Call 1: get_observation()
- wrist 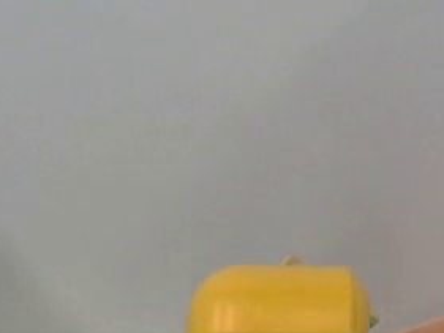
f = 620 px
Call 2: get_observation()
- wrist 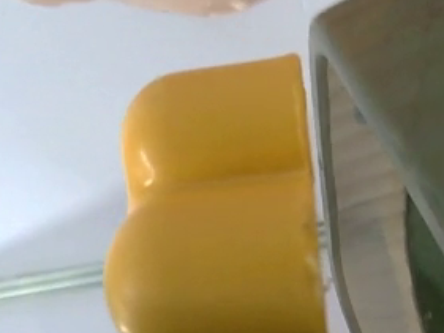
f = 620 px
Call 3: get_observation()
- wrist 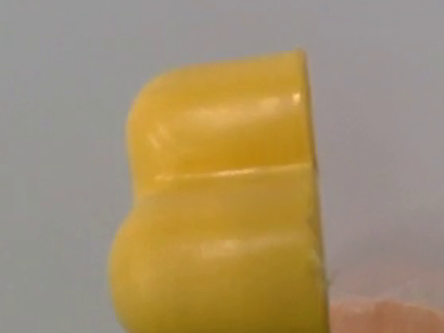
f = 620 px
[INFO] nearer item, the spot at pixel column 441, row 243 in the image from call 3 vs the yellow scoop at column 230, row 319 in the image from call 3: The yellow scoop at column 230, row 319 in the image from call 3
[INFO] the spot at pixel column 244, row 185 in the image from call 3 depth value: 2.6 in
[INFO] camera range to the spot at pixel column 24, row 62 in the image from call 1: 24.9 in
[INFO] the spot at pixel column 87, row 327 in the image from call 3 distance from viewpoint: 17.8 in
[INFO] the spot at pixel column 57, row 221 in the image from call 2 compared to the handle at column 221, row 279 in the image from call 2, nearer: The handle at column 221, row 279 in the image from call 2
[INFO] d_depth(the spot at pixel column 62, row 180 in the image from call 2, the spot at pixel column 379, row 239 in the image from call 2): 19.4 in
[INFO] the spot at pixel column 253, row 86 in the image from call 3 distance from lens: 2.7 in
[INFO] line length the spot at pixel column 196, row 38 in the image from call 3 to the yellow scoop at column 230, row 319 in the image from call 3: 10.9 in
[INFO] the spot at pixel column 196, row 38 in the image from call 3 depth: 12.7 in
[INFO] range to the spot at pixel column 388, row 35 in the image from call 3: 12.6 in
